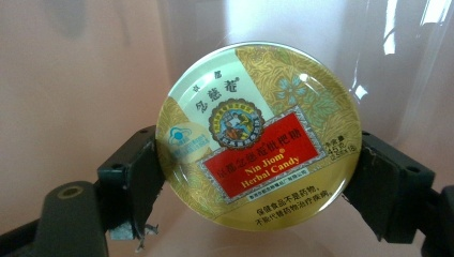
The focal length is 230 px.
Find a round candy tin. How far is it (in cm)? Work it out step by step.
Location: (259, 134)
Opposite edges: (189, 68), (326, 205)
Apparent span = sqrt((326 - 189)^2 + (205 - 68)^2) = 194 px
Physical span: about 6.7 cm
Distance from the camera = focal length * physical span / apparent span = 230 * 6.7 / 194 = 7.9 cm
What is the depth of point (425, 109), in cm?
13.3
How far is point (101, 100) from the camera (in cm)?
15.9
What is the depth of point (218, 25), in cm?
12.8
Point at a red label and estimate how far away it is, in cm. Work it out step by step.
Location: (241, 168)
Opposite edges: (219, 182), (306, 133)
Apparent span = sqrt((306 - 219)^2 + (182 - 133)^2) = 100 px
Physical span: about 3.4 cm
Distance from the camera = focal length * physical span / apparent span = 230 * 3.4 / 100 = 7.8 cm
